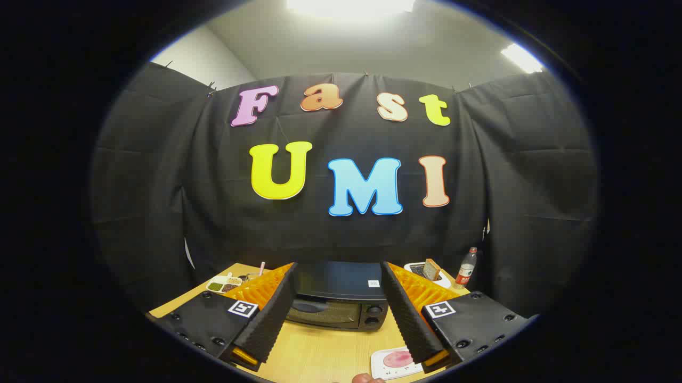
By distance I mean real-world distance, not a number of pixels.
Q: Estimate the distance that separates the spot at (445, 172) and the spot at (243, 154).
A: 0.986 metres
Q: From the camera, how far is the spot at (340, 74)?
A: 0.688 metres
Q: Range to the spot at (321, 109)?
A: 0.708 metres
Q: Compute the depth of the spot at (429, 257) in camera coordinates.
A: 0.743 metres
Q: In this picture, how far from the camera is the spot at (243, 154)?
A: 0.687 metres
Q: The spot at (232, 259): less than 0.33 metres from camera? True or false?
A: false
Q: If I drew a straight line from the spot at (325, 102) to the spot at (429, 257), how long would it be?
A: 1.010 metres
Q: Find the distance between the spot at (445, 172) and the camera.
A: 0.742 metres
